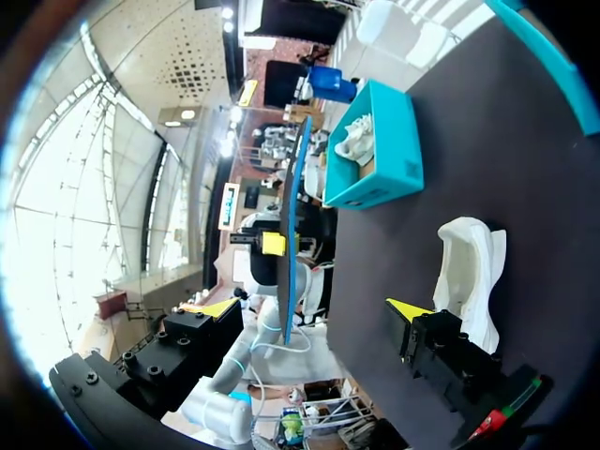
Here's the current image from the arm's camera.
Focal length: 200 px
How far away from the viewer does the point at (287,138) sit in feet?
13.5
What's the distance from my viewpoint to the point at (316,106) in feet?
16.0
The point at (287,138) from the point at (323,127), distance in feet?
3.8
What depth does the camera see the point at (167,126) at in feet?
14.7
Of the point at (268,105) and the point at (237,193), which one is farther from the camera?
point at (237,193)
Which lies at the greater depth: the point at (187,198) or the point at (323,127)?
point at (187,198)
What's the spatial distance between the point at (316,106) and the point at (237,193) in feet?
12.9
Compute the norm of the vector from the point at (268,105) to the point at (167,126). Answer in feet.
11.6
